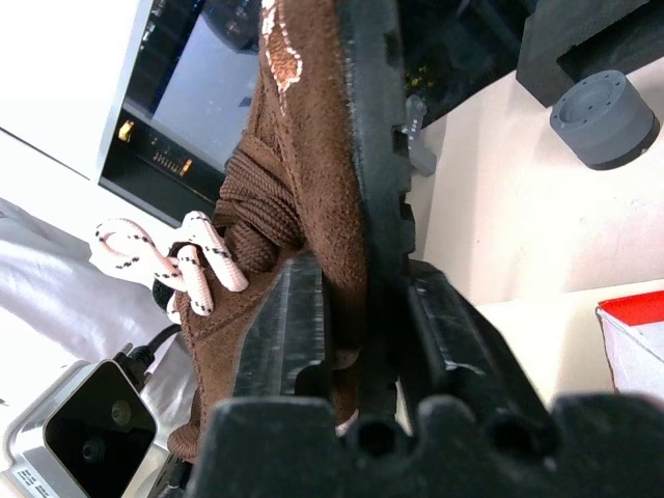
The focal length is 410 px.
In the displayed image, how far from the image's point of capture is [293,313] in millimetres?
70

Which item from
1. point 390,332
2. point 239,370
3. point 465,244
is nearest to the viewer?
point 239,370

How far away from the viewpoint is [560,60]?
15.85 inches

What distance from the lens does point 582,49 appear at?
41.2cm

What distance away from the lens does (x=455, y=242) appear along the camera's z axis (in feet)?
1.57

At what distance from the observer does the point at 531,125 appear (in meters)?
0.48

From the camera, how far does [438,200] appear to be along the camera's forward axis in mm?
552

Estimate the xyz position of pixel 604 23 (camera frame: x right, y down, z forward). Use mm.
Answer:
(243, -196, 358)

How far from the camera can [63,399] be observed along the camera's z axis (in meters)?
0.15

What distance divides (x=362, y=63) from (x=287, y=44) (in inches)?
0.57

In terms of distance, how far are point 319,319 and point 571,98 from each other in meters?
0.40

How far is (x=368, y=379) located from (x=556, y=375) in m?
0.26

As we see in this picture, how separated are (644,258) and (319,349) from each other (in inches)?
12.94

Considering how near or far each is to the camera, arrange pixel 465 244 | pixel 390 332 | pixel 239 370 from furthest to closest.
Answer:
1. pixel 465 244
2. pixel 390 332
3. pixel 239 370

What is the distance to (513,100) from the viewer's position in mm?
537

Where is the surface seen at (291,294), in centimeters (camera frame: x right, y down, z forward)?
(-0.7, 0.9, 7.6)

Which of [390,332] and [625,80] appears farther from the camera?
[625,80]

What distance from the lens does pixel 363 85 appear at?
0.08m

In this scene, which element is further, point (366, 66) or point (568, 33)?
point (568, 33)

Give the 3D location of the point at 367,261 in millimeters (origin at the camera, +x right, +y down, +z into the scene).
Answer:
(8, 3, 81)

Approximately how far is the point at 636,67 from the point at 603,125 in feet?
0.36

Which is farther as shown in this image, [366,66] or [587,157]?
[587,157]

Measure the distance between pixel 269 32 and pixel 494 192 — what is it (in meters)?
0.44
